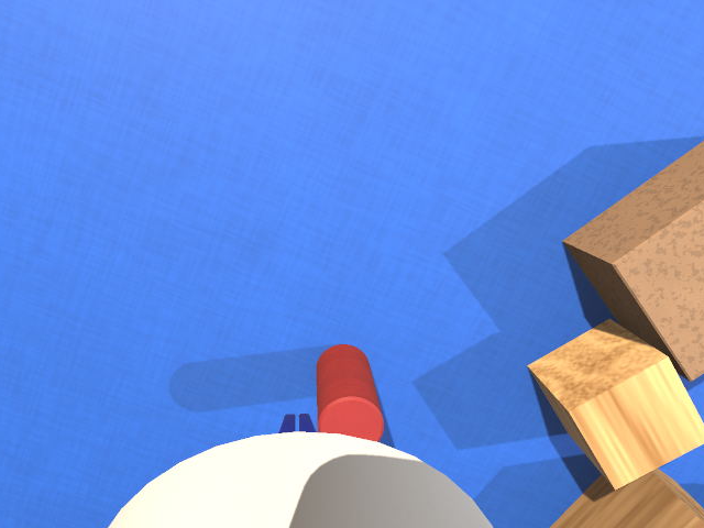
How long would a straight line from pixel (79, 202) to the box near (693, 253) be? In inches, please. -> about 11.3 inches
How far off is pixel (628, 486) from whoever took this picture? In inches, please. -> about 12.2 inches
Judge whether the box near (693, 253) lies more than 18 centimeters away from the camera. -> yes
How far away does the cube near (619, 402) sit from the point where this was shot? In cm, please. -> about 26.2 centimeters
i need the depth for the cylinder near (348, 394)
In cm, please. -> about 24.3 centimeters
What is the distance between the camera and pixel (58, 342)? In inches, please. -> about 11.3 inches
